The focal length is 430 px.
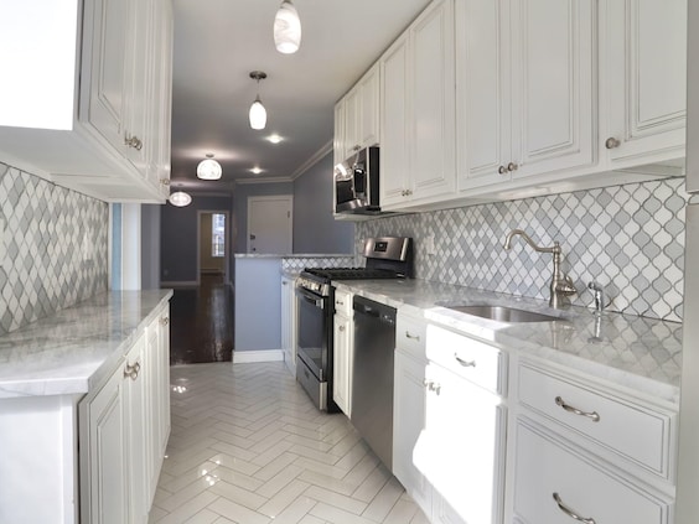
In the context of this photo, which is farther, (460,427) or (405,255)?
(405,255)

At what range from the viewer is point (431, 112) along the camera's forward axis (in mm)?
2186

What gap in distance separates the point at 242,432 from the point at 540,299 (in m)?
1.86

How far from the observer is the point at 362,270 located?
11.0 ft

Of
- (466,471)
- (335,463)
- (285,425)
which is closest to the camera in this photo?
(466,471)

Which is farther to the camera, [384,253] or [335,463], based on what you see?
[384,253]

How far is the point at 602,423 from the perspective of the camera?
3.06 ft

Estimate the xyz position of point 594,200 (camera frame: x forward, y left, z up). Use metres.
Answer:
(1.66, -0.92, 0.23)

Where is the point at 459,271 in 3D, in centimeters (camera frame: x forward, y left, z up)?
(248, -62, -6)

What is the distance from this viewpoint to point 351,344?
8.27ft

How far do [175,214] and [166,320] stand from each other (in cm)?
962

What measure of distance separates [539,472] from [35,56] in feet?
4.90

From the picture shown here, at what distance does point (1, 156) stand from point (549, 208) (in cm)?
194

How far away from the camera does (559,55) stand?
1.43 metres

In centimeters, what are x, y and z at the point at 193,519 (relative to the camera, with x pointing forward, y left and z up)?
(174, 64, -105)

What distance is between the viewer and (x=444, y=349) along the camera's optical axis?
1575mm

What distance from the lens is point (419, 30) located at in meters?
2.27

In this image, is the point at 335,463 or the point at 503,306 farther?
the point at 335,463

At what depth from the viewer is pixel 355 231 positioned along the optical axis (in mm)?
4157

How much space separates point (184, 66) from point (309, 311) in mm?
1895

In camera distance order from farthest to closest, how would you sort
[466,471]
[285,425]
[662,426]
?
[285,425] → [466,471] → [662,426]

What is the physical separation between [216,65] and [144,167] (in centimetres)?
151

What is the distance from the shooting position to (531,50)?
1.56 metres
